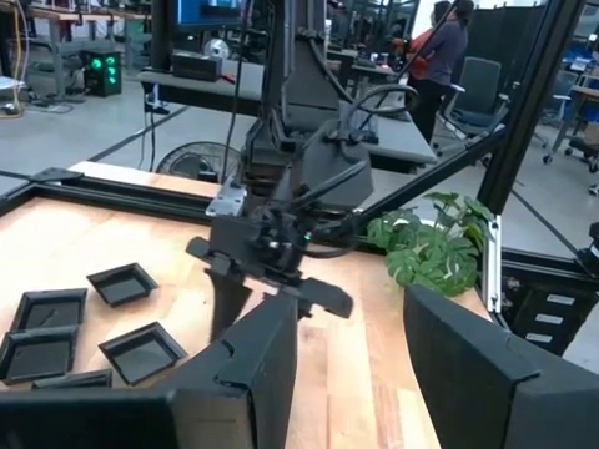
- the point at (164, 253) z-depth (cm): 57.6
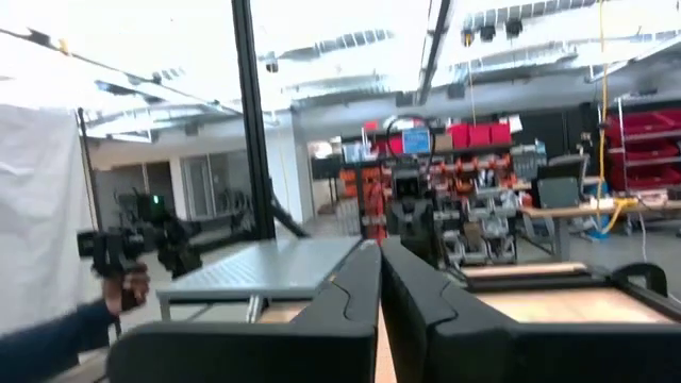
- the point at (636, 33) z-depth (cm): 394.1
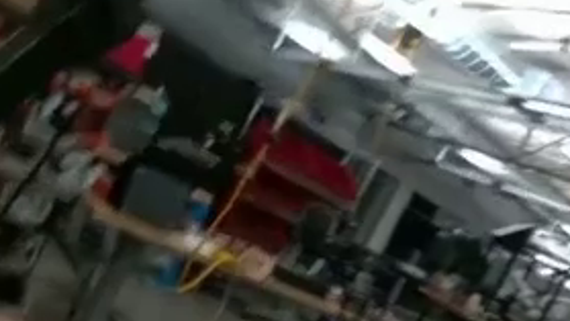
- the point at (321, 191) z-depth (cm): 469.3
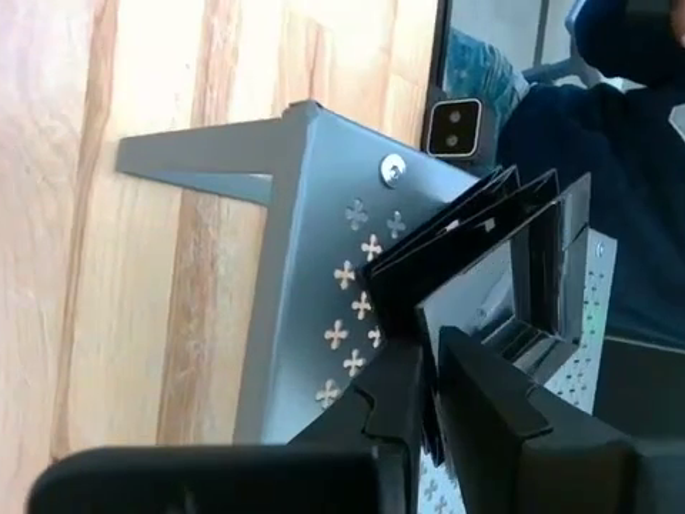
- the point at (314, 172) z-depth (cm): 11.3
